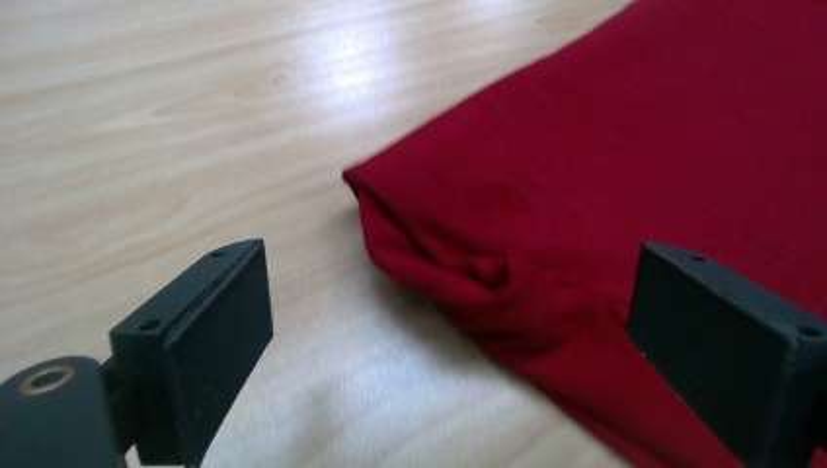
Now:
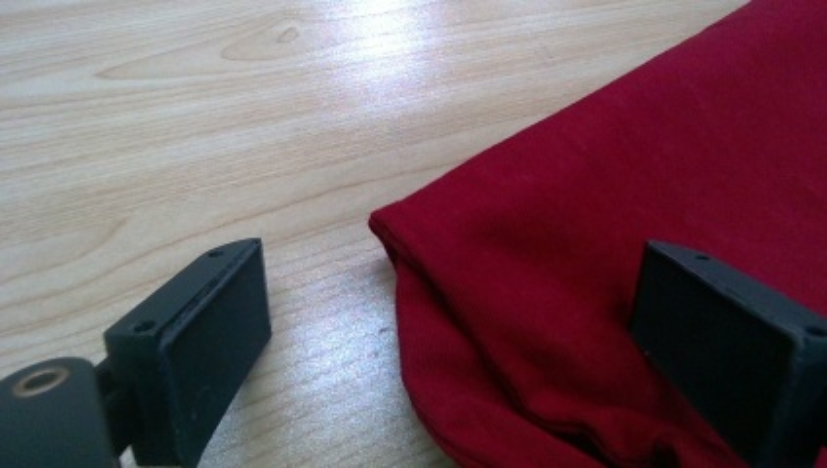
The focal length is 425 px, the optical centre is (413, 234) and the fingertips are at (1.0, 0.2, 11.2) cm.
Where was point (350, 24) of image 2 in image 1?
[323, 67]
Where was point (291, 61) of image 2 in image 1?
[284, 95]
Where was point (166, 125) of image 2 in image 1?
[204, 141]
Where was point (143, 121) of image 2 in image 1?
[188, 140]
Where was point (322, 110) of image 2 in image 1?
[309, 124]
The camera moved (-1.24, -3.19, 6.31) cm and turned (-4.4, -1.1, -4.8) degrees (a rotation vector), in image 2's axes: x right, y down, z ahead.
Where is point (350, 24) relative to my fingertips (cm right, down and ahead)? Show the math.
Match in image 1: (323, 67)
Lens distortion: small
Corrected for the turn = (323, 67) rotated by (4.4, 1.1, 4.8) degrees = (345, 22)
Shift in x = 345 − 350 = -5 px, too small to triangulate
Estimated depth ≈ 15.4 cm
Right of the camera = (x − centre x) × depth ÷ focal length = (350 − 413) × 15.4 ÷ 425 = -2.3 cm
Down from the camera = (y − centre y) × depth ÷ focal length = (24 − 234) × 15.4 ÷ 425 = -7.6 cm
From the fingertips = (right, down, depth) − fingertips = (-2.3, -7.6, 15.4) − (1.0, 0.2, 11.2) = (-3.3, -7.8, 4.2) cm
Is that point where the fingertips would close? no
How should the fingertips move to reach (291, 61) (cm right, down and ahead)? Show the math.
Match in image 1: (284, 95)
Lens distortion: small
Corrected for the turn = (284, 95) rotated by (4.4, 1.1, 4.8) degrees = (303, 48)
Shift in y = 48 − 61 = -13 px
Pixels from centre = 48 − 234 = -186 px
Depth = (focal length × move down − pixels from centre × move ahead) ÷ shift = (425 × (-3.19) − (-186) × 6.31) ÷ (-13) = (-1355.75 − (-1173.66)) ÷ (-13) = -182.09 ÷ (-13) = 14.0 cm
Right of the camera = (x − centre x) × depth ÷ focal length = (291 − 413) × 14.0 ÷ 425 = -4.0 cm
Down from the camera = (y − centre y) × depth ÷ focal length = (61 − 234) × 14.0 ÷ 425 = -5.7 cm
From the fingertips = (right, down, depth) − fingertips = (-4.0, -5.7, 14.0) − (1.0, 0.2, 11.2) = (-5.0, -5.9, 2.8) cm
Is that point where the fingertips would close? no
